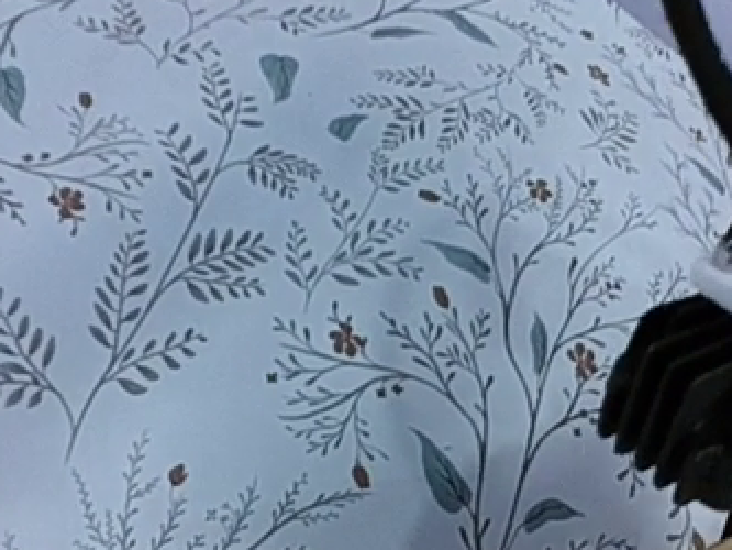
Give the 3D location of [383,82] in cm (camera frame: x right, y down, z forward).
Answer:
(0.7, -9.2, 35.2)

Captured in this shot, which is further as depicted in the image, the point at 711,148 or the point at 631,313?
the point at 711,148

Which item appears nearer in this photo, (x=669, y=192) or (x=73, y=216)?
(x=73, y=216)

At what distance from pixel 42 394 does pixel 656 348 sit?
0.604 feet

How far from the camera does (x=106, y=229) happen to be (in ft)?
0.85

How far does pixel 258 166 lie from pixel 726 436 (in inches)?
8.89

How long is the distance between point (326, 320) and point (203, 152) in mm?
84

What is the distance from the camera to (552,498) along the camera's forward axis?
0.27 meters

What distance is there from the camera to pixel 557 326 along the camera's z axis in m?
0.31

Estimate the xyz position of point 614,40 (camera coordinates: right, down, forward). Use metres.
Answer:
(0.161, -0.159, 0.466)

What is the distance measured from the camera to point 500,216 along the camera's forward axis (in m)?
0.33

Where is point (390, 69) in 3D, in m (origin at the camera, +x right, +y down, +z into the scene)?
(0.010, -0.101, 0.359)

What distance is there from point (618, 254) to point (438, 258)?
104mm

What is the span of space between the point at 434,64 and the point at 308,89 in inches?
3.02

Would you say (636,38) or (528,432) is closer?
(528,432)

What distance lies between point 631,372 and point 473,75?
28.7cm

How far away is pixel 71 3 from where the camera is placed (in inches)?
12.12

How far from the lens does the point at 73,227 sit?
25.3cm

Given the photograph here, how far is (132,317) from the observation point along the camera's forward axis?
245 millimetres

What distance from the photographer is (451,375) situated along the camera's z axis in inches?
10.99

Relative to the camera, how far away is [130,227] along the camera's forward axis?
26.2cm

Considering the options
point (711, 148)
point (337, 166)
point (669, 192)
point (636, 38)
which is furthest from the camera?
point (636, 38)

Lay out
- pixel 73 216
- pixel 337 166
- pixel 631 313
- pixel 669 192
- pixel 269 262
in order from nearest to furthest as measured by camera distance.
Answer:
pixel 73 216 → pixel 269 262 → pixel 337 166 → pixel 631 313 → pixel 669 192
